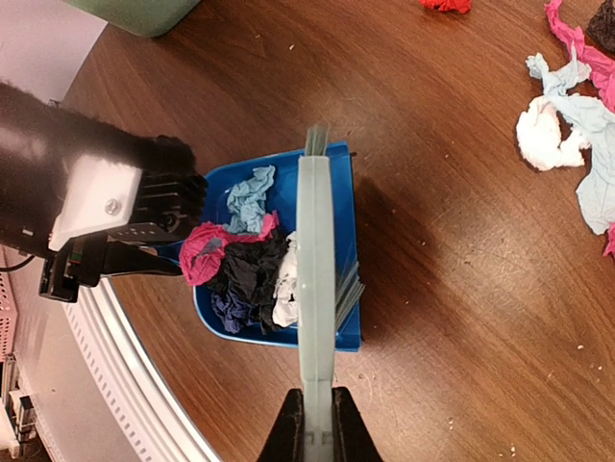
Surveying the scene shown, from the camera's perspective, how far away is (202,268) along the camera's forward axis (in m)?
0.19

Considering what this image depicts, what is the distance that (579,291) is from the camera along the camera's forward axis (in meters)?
0.14

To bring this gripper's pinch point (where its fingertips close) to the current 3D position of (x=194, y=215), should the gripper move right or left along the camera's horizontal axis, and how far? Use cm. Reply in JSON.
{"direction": "left", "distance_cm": 5.3}

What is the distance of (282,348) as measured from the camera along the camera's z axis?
211 mm

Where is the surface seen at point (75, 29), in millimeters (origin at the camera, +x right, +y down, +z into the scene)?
(-381, -320, 358)

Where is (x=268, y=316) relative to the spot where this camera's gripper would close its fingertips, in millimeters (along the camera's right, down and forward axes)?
(-28, -2, 100)

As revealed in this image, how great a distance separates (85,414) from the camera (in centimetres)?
32.5

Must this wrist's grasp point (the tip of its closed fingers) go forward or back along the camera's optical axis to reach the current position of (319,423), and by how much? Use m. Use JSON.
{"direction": "back", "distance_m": 0.019}

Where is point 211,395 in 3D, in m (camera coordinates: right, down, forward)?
(-0.082, 0.136, 0.236)

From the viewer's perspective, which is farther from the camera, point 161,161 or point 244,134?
point 244,134

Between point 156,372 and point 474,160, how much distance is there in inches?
12.33

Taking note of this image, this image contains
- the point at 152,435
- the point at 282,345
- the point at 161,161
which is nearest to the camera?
the point at 161,161

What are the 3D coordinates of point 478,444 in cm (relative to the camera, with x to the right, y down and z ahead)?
(10.3, 13.4, 15.4)

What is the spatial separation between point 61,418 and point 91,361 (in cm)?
21.8

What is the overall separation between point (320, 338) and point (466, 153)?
0.475 ft

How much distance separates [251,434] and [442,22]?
1.088ft

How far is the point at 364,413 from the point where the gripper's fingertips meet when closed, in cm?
11.8

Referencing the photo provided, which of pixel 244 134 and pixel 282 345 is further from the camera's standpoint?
pixel 244 134

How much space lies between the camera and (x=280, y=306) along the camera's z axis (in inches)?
7.21

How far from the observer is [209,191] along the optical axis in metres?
0.22

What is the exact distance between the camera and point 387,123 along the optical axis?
0.19 m

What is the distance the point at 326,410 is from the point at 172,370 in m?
0.24

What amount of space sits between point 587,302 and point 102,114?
1.639 feet

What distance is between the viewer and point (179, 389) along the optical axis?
251 millimetres

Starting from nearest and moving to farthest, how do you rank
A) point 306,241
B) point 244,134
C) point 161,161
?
point 306,241 → point 161,161 → point 244,134

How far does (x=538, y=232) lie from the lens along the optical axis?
152 mm

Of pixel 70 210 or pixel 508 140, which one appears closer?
pixel 70 210
